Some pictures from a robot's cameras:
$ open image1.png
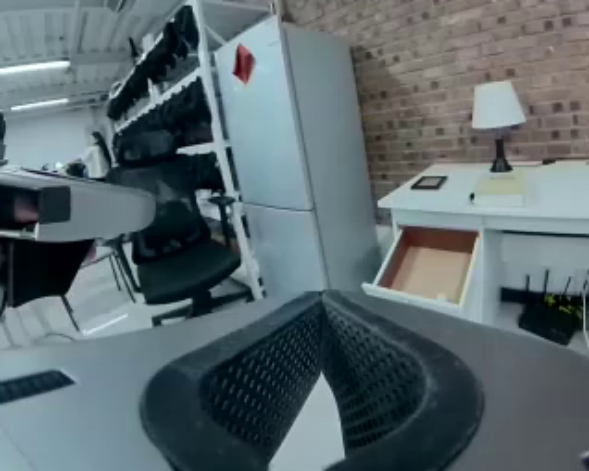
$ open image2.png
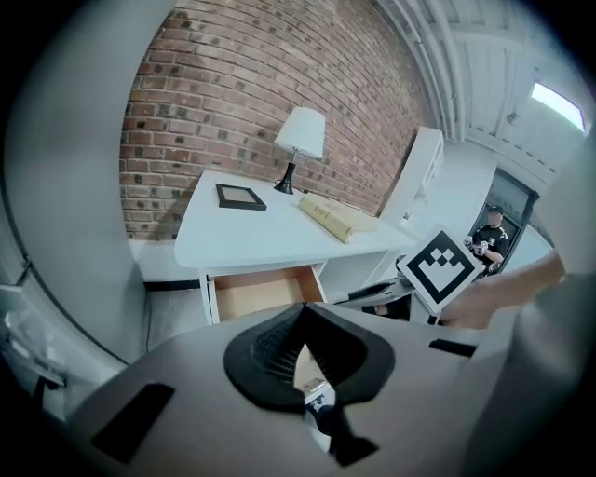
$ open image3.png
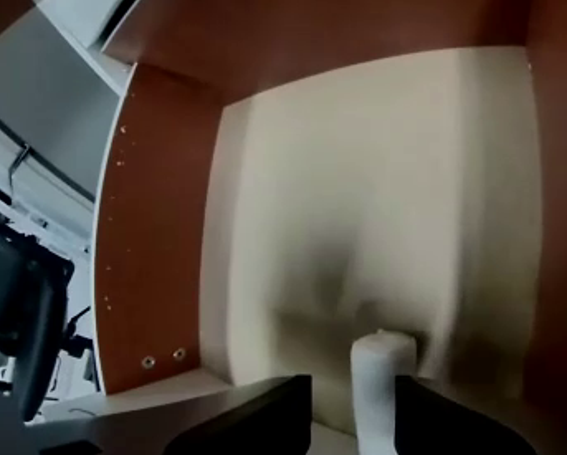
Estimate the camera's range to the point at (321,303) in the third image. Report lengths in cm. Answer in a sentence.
From where the picture was taken, the point at (321,303) in the third image is about 16 cm away.
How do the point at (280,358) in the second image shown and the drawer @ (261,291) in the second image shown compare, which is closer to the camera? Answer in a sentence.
Of the two, the point at (280,358) in the second image shown and the drawer @ (261,291) in the second image shown, the one nearest the camera is the point at (280,358) in the second image shown.
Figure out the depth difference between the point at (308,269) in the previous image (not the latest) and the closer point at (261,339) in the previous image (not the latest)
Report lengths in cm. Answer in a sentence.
Taking the point at (261,339) in the previous image (not the latest) as the reference, the point at (308,269) in the previous image (not the latest) is farther away by 38 cm.
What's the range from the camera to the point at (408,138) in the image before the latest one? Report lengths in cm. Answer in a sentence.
The camera sees the point at (408,138) in the image before the latest one at a depth of 116 cm.
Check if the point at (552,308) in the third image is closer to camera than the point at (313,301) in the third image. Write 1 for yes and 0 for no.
1
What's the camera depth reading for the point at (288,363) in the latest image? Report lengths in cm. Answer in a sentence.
The point at (288,363) in the latest image sits 17 cm from the camera.
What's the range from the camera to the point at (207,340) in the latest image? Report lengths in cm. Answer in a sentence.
The depth of the point at (207,340) in the latest image is 24 cm.
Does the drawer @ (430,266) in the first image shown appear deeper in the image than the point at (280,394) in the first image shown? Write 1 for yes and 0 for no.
1
